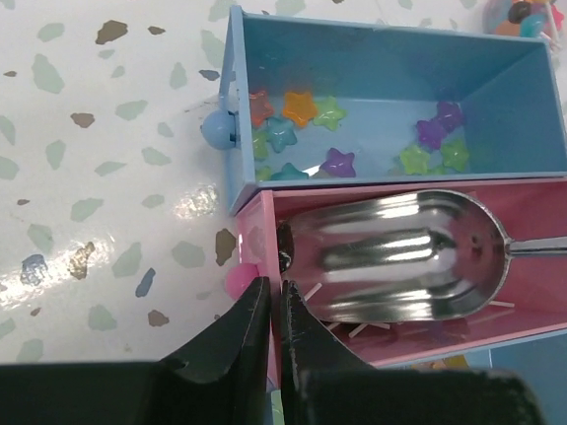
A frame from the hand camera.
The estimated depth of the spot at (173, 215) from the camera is 21.3 centimetres.
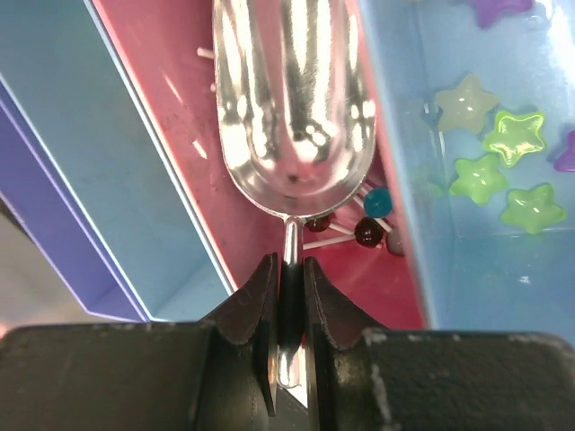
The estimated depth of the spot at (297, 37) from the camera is 11.4 centimetres.
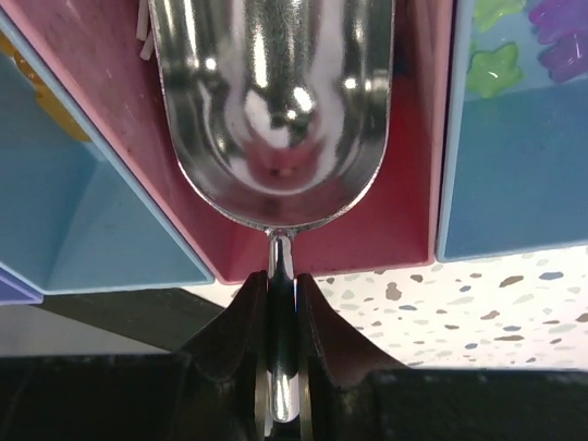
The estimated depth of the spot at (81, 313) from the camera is 34.9 centimetres.
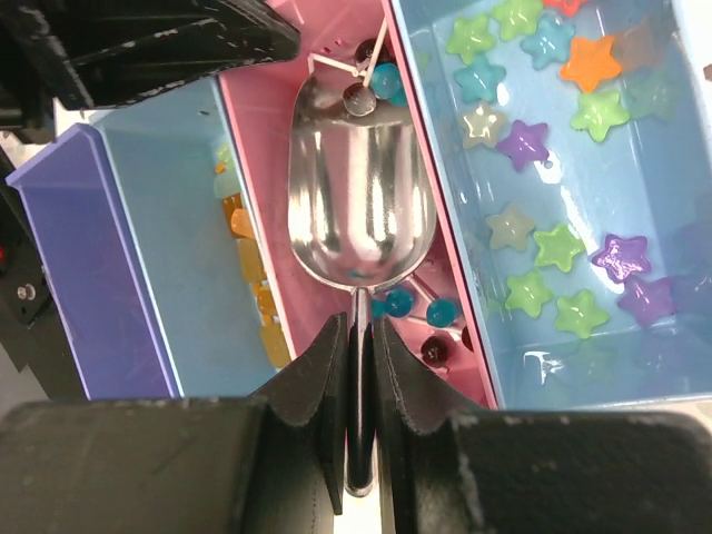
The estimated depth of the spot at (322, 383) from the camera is 9.0 centimetres.
